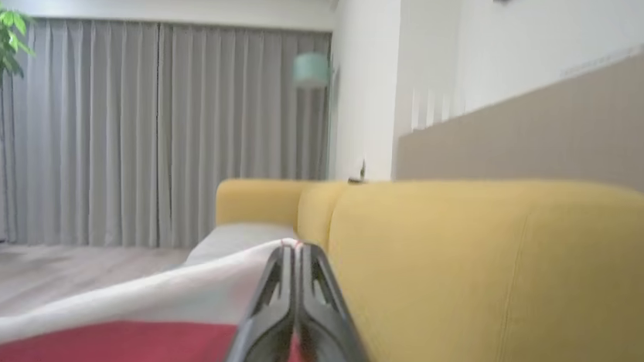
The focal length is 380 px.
Which one is closer up, the spot at (138,97) or the spot at (346,255)? spot at (346,255)
Give me the range from the camera to the spot at (4,14). (Unit: metres) Number only. 2.65
Please tell me the depth of the spot at (362,208) as seen from the camera. (Unit: metres) Number only. 1.08
Estimate how far from the lens the spot at (284,141) is. (Unit: metres) Number only. 3.63
